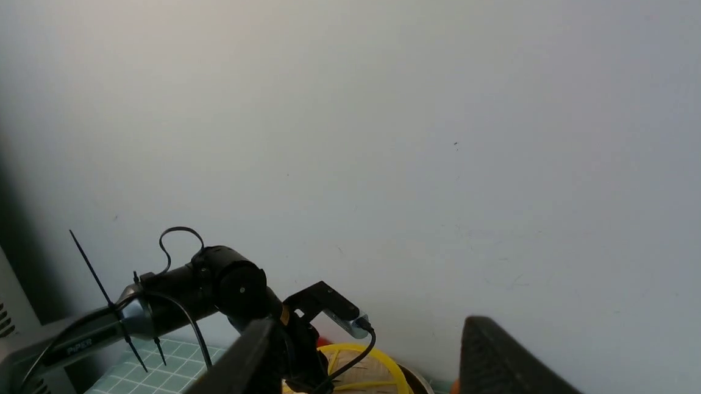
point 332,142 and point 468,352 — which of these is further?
point 332,142

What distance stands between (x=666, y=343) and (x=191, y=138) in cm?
72.2

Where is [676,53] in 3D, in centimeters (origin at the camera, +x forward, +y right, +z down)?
(54.7, 31.8, -14.0)

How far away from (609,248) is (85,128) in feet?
2.781

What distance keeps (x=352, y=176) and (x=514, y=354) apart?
2.231 ft

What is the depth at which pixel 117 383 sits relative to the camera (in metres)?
1.051

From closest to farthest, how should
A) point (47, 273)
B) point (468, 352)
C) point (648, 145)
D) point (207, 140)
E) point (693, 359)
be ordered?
point (468, 352) < point (648, 145) < point (693, 359) < point (207, 140) < point (47, 273)

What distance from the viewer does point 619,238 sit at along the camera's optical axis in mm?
652

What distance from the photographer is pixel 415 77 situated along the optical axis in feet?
2.203

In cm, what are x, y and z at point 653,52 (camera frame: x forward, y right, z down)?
(55.6, 30.0, -14.4)

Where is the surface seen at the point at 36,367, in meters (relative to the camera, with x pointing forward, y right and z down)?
(0.476, -0.272, 0.148)

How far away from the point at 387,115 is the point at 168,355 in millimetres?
706

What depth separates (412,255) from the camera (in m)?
0.790

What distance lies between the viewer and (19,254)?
1.257m

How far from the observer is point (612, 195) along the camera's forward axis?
63.4 centimetres

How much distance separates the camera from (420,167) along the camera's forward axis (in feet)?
2.368

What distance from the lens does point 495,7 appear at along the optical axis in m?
0.599

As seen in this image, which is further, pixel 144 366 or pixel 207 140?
pixel 144 366

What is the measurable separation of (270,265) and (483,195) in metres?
0.388

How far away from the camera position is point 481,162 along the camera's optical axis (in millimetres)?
683

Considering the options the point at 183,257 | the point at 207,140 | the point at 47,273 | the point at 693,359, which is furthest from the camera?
the point at 47,273

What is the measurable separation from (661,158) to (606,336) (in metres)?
0.254
